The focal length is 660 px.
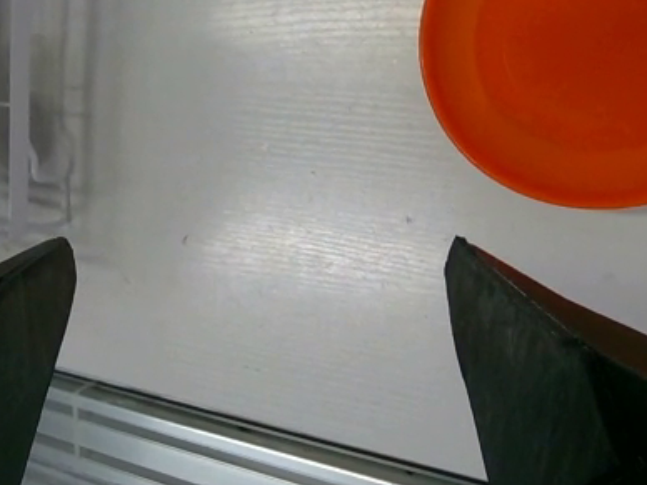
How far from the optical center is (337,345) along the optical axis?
0.389m

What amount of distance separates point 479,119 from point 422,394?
0.156 m

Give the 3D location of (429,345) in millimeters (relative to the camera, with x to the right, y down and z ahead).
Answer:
(57, 55, 367)

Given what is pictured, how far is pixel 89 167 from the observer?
438 mm

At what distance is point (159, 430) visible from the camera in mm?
454

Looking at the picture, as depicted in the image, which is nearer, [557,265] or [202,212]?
[557,265]

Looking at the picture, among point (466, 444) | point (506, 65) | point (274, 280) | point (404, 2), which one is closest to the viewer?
point (506, 65)

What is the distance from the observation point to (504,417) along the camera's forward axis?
117 mm

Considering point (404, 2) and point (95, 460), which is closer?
point (404, 2)

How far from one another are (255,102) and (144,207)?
109mm

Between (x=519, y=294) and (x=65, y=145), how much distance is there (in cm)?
40.1

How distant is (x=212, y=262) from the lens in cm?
41.2

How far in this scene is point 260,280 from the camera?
401mm

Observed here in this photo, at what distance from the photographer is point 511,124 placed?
1.033 feet

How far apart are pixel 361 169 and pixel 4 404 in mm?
269

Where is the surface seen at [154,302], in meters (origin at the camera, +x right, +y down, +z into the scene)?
(-0.113, 0.040, 0.437)

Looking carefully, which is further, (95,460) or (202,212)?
(95,460)

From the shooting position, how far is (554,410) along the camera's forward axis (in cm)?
9.6

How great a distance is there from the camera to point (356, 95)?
35.5cm

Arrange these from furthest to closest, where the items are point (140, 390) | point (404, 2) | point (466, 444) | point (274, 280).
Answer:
1. point (140, 390)
2. point (274, 280)
3. point (466, 444)
4. point (404, 2)

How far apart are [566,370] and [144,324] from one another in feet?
1.268

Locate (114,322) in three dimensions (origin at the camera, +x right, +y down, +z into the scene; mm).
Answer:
(-146, 55, 455)

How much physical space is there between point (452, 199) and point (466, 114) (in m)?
0.052
